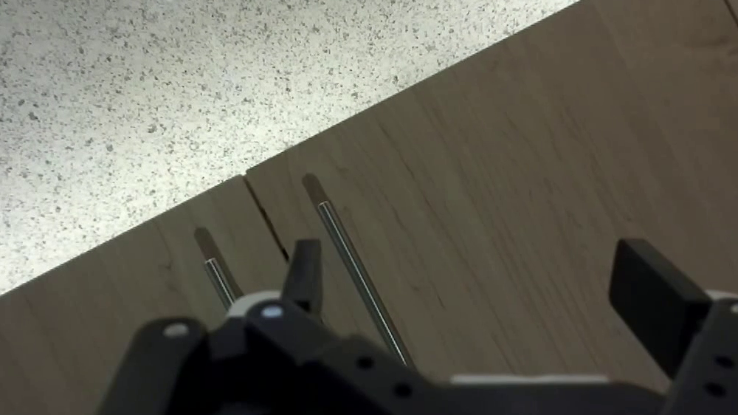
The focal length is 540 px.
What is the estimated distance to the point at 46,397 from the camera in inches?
16.06

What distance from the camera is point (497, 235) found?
0.421 meters

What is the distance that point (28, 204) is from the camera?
70.1cm

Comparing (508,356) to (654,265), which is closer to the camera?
(654,265)

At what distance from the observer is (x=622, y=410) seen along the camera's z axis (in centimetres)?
9.0

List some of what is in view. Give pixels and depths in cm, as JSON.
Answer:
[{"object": "cupboard door", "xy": [520, 183], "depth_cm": 42.3}]

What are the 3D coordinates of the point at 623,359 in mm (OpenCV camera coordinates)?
(198, 119, 423)

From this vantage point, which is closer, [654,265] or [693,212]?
[654,265]

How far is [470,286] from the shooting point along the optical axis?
420 millimetres

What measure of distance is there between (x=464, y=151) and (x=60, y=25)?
1.921 feet

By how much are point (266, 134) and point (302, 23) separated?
15.3cm

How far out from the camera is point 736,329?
0.357 feet

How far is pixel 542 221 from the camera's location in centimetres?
42.3

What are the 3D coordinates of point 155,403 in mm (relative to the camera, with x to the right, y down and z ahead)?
(-35, 32, 88)

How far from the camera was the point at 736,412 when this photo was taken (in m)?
0.081

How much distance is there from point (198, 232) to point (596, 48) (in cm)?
34.3

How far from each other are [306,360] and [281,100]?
0.652 m
